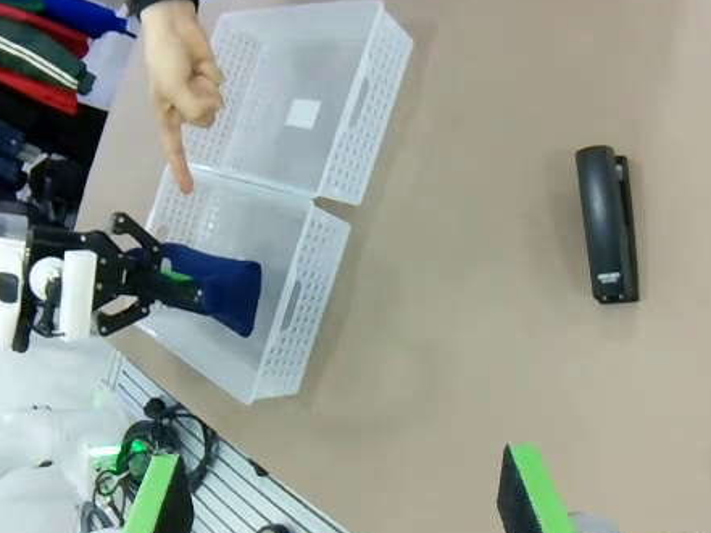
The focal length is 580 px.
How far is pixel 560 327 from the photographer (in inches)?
17.98

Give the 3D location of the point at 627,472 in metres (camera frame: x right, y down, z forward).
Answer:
(0.211, 0.155, 0.397)

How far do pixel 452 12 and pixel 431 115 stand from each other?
0.400 ft

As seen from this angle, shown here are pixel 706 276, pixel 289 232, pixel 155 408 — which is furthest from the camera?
pixel 155 408

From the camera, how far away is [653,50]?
43.9 centimetres

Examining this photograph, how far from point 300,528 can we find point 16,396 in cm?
162.4

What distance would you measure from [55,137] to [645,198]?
2.036 m

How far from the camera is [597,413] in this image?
1.389 feet

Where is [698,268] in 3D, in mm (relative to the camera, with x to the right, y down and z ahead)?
(261, -2, 393)

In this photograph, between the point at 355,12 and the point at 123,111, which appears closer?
the point at 355,12

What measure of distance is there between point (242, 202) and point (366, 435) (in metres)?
0.344

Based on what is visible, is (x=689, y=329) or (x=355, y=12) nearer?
(x=689, y=329)

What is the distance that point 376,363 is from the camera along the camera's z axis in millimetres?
564

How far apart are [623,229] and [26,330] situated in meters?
0.512

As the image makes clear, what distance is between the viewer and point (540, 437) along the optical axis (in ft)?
1.469

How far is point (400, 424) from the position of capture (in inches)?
21.04

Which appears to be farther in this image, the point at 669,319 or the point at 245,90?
the point at 245,90

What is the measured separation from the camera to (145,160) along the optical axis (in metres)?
0.923

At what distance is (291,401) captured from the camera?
0.626 meters

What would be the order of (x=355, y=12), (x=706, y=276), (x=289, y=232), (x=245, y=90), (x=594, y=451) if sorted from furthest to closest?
(x=245, y=90), (x=289, y=232), (x=355, y=12), (x=594, y=451), (x=706, y=276)

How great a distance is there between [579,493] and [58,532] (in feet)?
7.546

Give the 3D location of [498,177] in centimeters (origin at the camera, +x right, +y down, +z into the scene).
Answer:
(13.0, -8.1, 51.7)

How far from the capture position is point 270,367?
0.571 metres
